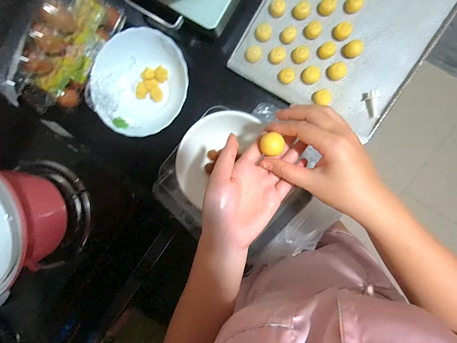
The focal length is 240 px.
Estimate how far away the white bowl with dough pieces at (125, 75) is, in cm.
47.5
